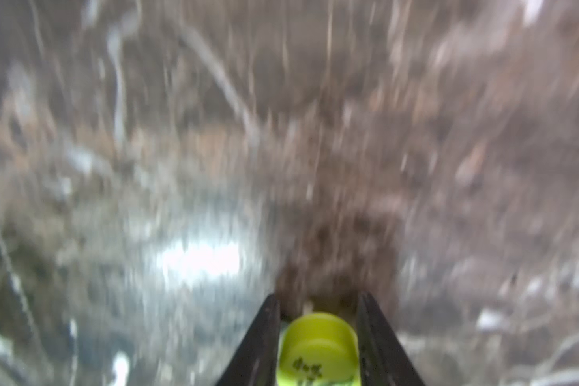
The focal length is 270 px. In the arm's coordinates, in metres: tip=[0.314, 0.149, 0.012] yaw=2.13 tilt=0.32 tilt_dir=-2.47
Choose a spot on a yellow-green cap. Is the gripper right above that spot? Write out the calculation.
Yellow-green cap: pixel (317, 356)
Going straight down, the gripper lands at: (318, 310)
Gap right in the image: about 0.000 m
Gap up in the image: about -0.005 m
Image right, in the arm's axes = (cos(yaw), sin(yaw)) = (cos(2.13), sin(2.13)) = (-0.531, 0.848)
Image up, in the arm's axes = (-sin(yaw), cos(yaw)) = (-0.848, -0.531)
Move = gap right * image right + gap up * image up = 0.000 * (-0.531, 0.848) + (-0.005) * (-0.848, -0.531) = (0.004, 0.003) m
Target = tip + move = (0.314, 0.149) + (0.004, 0.003) = (0.318, 0.152) m
Distance to move = sqrt(0.004^2 + 0.003^2) = 0.005 m
Lined up (within 0.02 m)? 0.005 < 0.02, so yes
